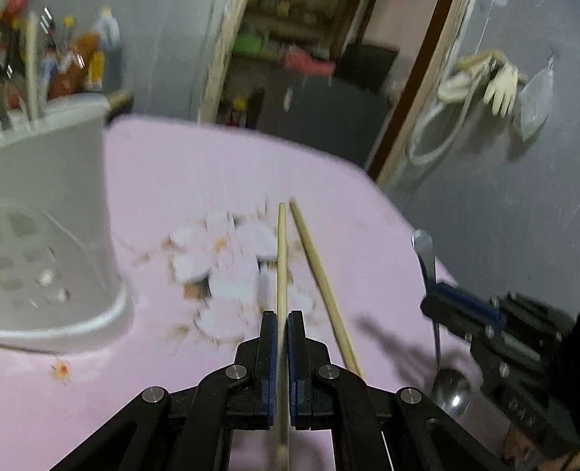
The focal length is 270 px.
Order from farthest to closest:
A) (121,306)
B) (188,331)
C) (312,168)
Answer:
(312,168) → (188,331) → (121,306)

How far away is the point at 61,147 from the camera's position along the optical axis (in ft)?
0.215

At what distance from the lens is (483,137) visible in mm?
689

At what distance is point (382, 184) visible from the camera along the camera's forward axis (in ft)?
3.422

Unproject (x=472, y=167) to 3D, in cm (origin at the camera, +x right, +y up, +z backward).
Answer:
(63.3, 24.2, -74.2)

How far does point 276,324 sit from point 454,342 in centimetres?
22.6

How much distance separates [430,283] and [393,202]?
0.987 meters

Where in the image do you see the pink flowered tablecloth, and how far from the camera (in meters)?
(199, 179), 0.304 meters

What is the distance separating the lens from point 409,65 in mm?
1032

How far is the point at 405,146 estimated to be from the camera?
879mm

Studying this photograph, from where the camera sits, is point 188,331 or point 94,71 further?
point 94,71

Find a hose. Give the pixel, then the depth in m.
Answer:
[466,106], 0.662 m

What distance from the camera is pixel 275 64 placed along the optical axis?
168.8cm

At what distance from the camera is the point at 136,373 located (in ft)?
0.412

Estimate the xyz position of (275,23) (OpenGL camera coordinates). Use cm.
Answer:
(-8.6, 153.3, -147.0)

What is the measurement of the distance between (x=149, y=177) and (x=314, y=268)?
21.7 centimetres

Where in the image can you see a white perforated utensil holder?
(29, 236)

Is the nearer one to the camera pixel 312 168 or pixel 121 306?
pixel 121 306

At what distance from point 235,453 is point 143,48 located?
0.840 meters

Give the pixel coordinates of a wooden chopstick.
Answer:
(282, 258)

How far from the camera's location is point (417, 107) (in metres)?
0.831
